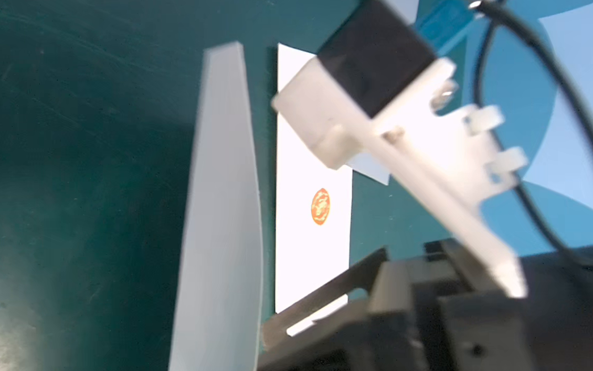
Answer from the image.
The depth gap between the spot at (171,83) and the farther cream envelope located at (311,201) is eleven centimetres.
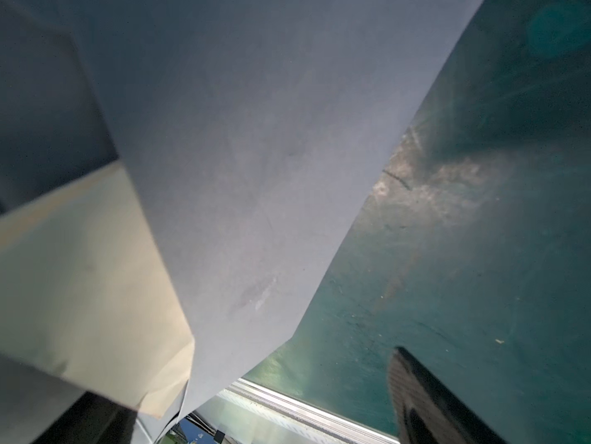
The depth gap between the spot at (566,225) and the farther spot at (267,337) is four centimetres.
